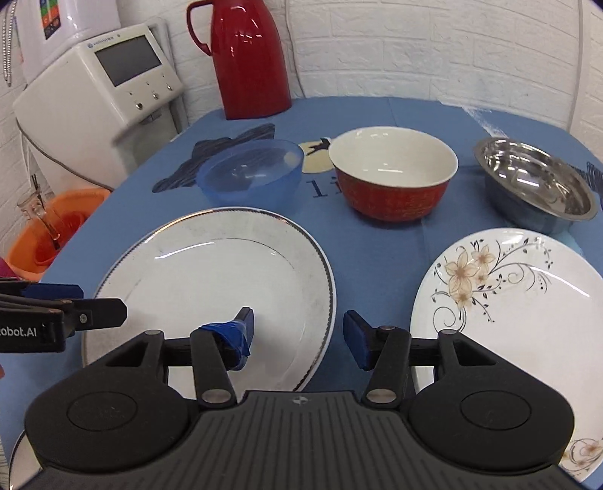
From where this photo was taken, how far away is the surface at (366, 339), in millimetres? The depth of the surface at (366, 339) is 98 mm.
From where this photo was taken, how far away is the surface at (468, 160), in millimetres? The depth of the surface at (468, 160) is 304 mm.
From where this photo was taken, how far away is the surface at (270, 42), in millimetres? The depth of the surface at (270, 42) is 417 mm.
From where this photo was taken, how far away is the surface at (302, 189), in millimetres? The depth of the surface at (302, 189) is 287 mm.
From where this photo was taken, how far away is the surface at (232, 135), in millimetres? The depth of the surface at (232, 135) is 438 mm.
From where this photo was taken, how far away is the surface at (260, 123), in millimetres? The depth of the surface at (260, 123) is 465 mm.
